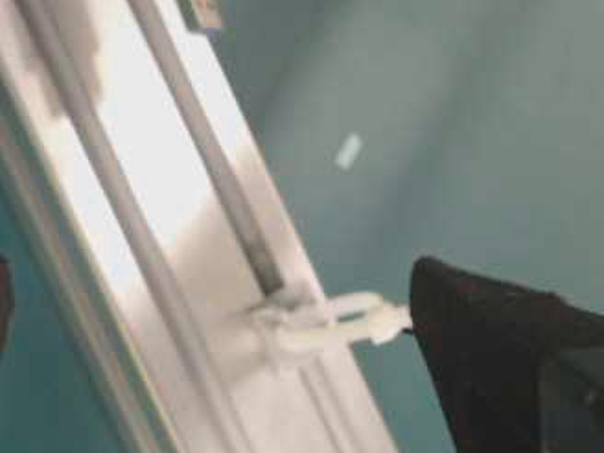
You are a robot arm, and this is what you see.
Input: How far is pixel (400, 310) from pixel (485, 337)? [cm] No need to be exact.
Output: about 13 centimetres
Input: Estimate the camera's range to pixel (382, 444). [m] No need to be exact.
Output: about 0.31 metres
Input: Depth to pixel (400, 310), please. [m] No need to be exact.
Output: about 0.26 metres
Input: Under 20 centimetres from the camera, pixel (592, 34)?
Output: no
